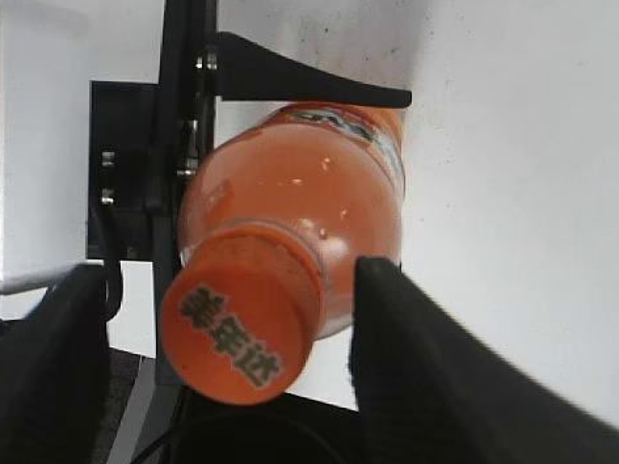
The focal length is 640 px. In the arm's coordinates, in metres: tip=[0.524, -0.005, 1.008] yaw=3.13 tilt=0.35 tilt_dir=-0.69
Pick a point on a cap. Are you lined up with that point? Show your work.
Cap: pixel (238, 329)
Where the gripper would land: (231, 307)
Gap right in the picture ≈ 0.003 m
Gap up in the picture ≈ -0.001 m
Picture right, in the arm's axes = (cos(yaw), sin(yaw)) = (cos(3.13), sin(3.13)) = (-1.000, 0.012)
Picture up, in the arm's axes = (-sin(yaw), cos(yaw)) = (-0.012, -1.000)
Move = gap right · picture right + gap up · picture up = 0.003 · (-1.000, 0.012) + (-0.001) · (-0.012, -1.000) = (-0.003, 0.001) m
Goal = tip + move = (0.524, -0.005) + (-0.003, 0.001) = (0.521, -0.004) m
Length of the move = √((-0.003)² + 0.001²) = 0.003 m
Lined up (within 0.02 m)? 0.003 < 0.02, so yes
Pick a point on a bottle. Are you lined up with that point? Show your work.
Bottle: pixel (319, 189)
Where the gripper would land: (231, 307)
Gap right in the picture ≈ 0.012 m
Gap up in the picture ≈ 0.015 m
Picture right, in the arm's axes = (cos(yaw), sin(yaw)) = (cos(3.13), sin(3.13)) = (-1.000, 0.012)
Picture up, in the arm's axes = (-sin(yaw), cos(yaw)) = (-0.012, -1.000)
Move = gap right · picture right + gap up · picture up = 0.012 · (-1.000, 0.012) + 0.015 · (-0.012, -1.000) = (-0.012, -0.015) m
Goal = tip + move = (0.524, -0.005) + (-0.012, -0.015) = (0.512, -0.020) m
Length of the move = √((-0.012)² + (-0.015)²) = 0.019 m
Lined up (within 0.02 m)? 0.019 < 0.02, so yes
